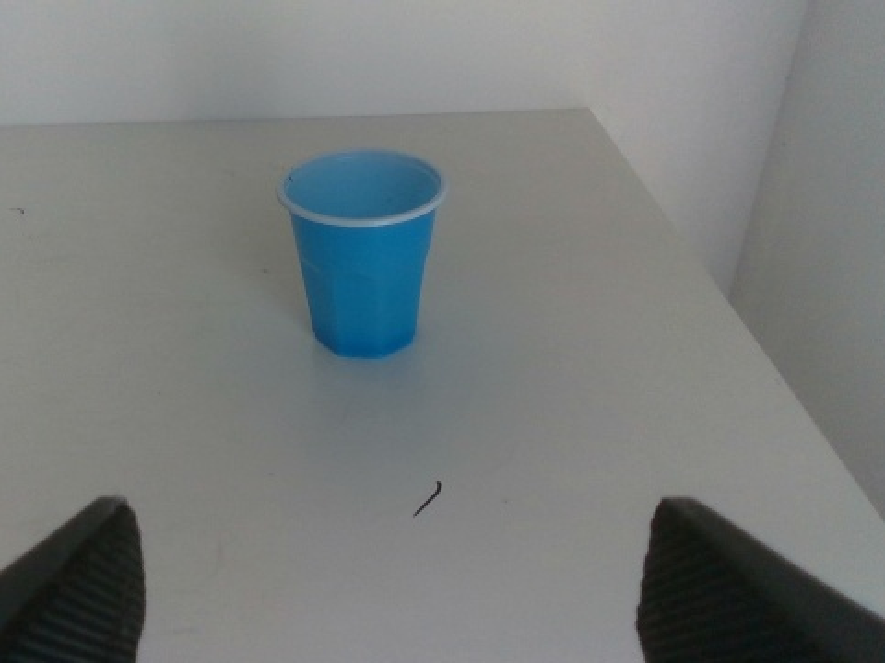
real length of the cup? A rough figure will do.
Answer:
Approx. 95 mm.
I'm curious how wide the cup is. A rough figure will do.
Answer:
Approx. 58 mm.
